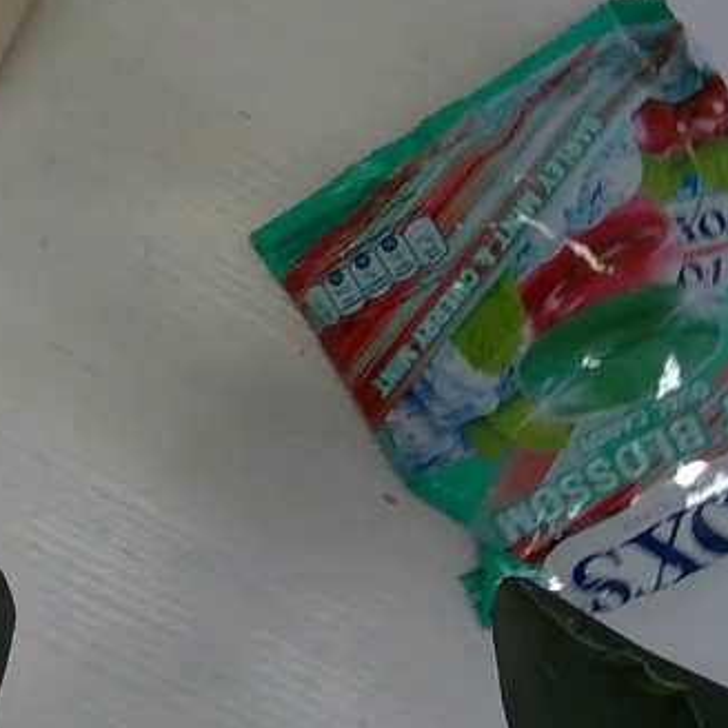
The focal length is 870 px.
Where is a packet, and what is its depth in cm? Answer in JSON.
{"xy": [564, 305], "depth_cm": 22.8}
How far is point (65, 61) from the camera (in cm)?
24.3
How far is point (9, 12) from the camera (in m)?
0.234
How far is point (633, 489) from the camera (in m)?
0.242
